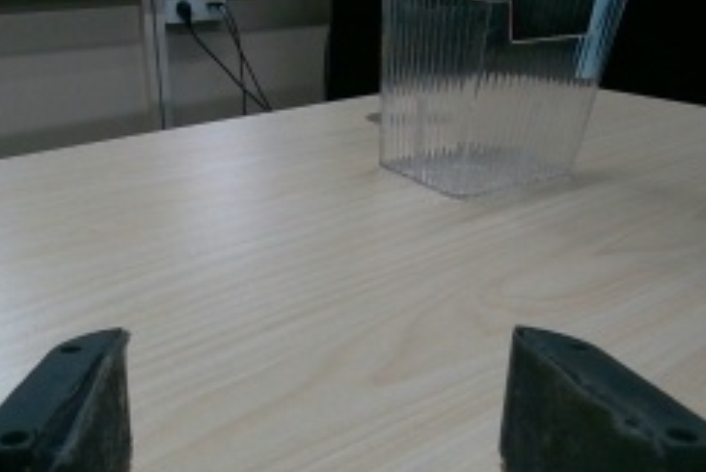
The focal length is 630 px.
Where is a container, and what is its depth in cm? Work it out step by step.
Location: (487, 88)
Edge pixels: (380, 86), (597, 86)
Apparent size = 597 - 380 = 217 px
Physical size ≈ 12.4 cm
Depth = focal length × physical size / apparent size = 630 × 12.4 / 217 = 36.0 cm
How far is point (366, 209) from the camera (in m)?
0.352
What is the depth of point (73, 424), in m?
0.077
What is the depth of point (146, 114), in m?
1.608
